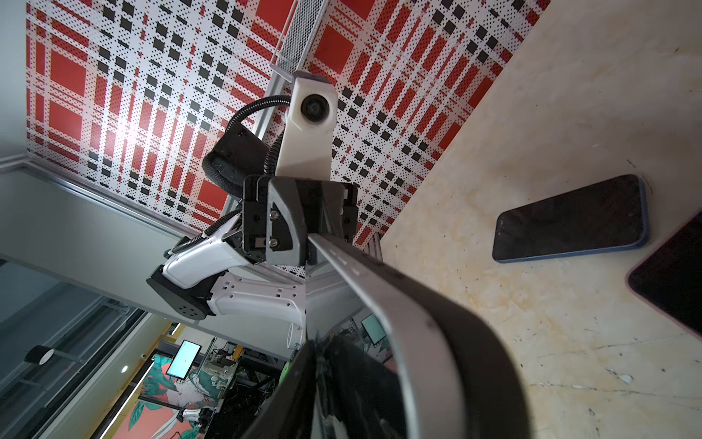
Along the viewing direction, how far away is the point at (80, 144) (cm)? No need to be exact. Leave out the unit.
65

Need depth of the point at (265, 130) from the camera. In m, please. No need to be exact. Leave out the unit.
0.62

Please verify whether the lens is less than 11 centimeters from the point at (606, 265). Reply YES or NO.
NO

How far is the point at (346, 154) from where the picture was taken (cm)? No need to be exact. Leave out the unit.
67

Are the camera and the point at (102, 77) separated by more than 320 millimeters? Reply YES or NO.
YES

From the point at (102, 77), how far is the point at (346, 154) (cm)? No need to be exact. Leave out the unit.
60

